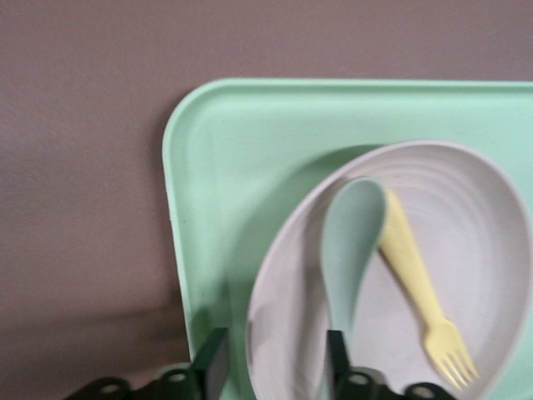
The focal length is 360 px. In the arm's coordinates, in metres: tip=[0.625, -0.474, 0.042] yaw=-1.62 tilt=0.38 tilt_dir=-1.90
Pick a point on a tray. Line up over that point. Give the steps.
Tray: at (250, 144)
Spot straight below the gripper: (265, 343)
Error right in the image ≈ 0.001 m
Error up in the image ≈ 0.099 m
Image right, in the arm's axes = (cos(yaw), sin(yaw)) = (cos(-1.62), sin(-1.62)) = (-0.049, -0.999)
Image up, in the arm's axes = (-sin(yaw), cos(yaw)) = (0.999, -0.049)
Move = error right × image right + error up × image up = 0.001 × (-0.049, -0.999) + 0.099 × (0.999, -0.049) = (0.099, -0.006) m
New position = tip + move = (0.625, -0.474) + (0.099, -0.006) = (0.724, -0.480) m
Length of the move = √(0.099² + (-0.006)²) = 0.099 m
Lined up to begin with (within 0.02 m)? 0.099 ≥ 0.02, so no
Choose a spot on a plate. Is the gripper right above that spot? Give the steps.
Plate: at (466, 212)
Spot straight below the gripper: (265, 343)
Error right in the image ≈ 0.140 m
Error up in the image ≈ 0.055 m
Image right, in the arm's axes = (cos(yaw), sin(yaw)) = (cos(-1.62), sin(-1.62)) = (-0.049, -0.999)
Image up, in the arm's axes = (-sin(yaw), cos(yaw)) = (0.999, -0.049)
Move = error right × image right + error up × image up = 0.140 × (-0.049, -0.999) + 0.055 × (0.999, -0.049) = (0.048, -0.143) m
New position = tip + move = (0.625, -0.474) + (0.048, -0.143) = (0.673, -0.617) m
Length of the move = √(0.048² + (-0.143)²) = 0.151 m
Lined up (within 0.02 m)? 0.151 ≥ 0.02, so no
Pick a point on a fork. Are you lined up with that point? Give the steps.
Fork: at (446, 348)
Spot straight below the gripper: (265, 343)
Error right in the image ≈ 0.127 m
Error up in the image ≈ -0.037 m
Image right, in the arm's axes = (cos(yaw), sin(yaw)) = (cos(-1.62), sin(-1.62)) = (-0.049, -0.999)
Image up, in the arm's axes = (-sin(yaw), cos(yaw)) = (0.999, -0.049)
Move = error right × image right + error up × image up = 0.127 × (-0.049, -0.999) + (-0.037) × (0.999, -0.049) = (-0.043, -0.125) m
New position = tip + move = (0.625, -0.474) + (-0.043, -0.125) = (0.582, -0.599) m
Length of the move = √((-0.043)² + (-0.125)²) = 0.132 m
Lined up (within 0.02 m)? 0.132 ≥ 0.02, so no
